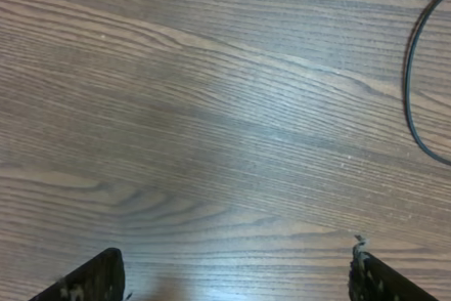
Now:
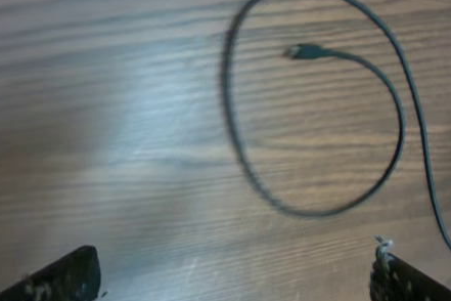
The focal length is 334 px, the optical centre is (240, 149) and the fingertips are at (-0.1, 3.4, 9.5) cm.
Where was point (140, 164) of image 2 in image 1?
[340, 78]
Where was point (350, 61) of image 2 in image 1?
out of view
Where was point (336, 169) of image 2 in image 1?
out of view
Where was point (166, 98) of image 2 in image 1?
[369, 42]
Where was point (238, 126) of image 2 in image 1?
[410, 76]
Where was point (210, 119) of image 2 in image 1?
[393, 65]
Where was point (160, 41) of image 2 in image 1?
[377, 4]
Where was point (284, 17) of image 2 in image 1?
out of view
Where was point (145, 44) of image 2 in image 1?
[367, 4]
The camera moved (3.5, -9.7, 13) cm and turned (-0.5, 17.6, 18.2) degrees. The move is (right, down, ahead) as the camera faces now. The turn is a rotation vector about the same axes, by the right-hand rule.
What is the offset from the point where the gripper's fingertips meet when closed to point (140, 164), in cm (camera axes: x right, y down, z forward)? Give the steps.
In image 1: (340, 78)
Lens distortion: small
Corrected for the turn = (340, 78) rotated by (0.5, -17.6, -18.2) degrees = (210, 66)
Disparity in y = 66 - 164 = -98 px
Pixels from centre = 66 - 149 = -83 px
Depth = (focal length · move down - pixels from centre · move ahead) / disparity = (334 · (-9.7) - (-83) · 13) / (-98) = (-3239.8 - (-1079)) / (-98) = -2160.8 / (-98) = 22.0 cm
Right of the camera = (x - centre x) · depth / focal length = (140 - 240) · 22.0 / 334 = -6.6 cm
Down from the camera = (y - centre y) · depth / focal length = (164 - 149) · 22.0 / 334 = 1.0 cm
Offset = (right, down, depth) - fingertips = (-6.6, 1.0, 22.0) - (-0.1, 3.4, 9.5) = (-6.5, -2.4, 12.5) cm
Between the fingers? no
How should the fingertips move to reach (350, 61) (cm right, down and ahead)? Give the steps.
In image 1: out of view, so can't triangulate
Depth ≈ 28.3 cm
Right of the camera = (x - centre x) · depth / focal length = (350 - 240) · 28.3 / 334 = 9.3 cm
Down from the camera = (y - centre y) · depth / focal length = (61 - 149) · 28.3 / 334 = -7.5 cm
Offset = (right, down, depth) - fingertips = (9.3, -7.5, 28.3) - (-0.1, 3.4, 9.5) = (9.4, -10.9, 18.8) cm
Between the fingers? no
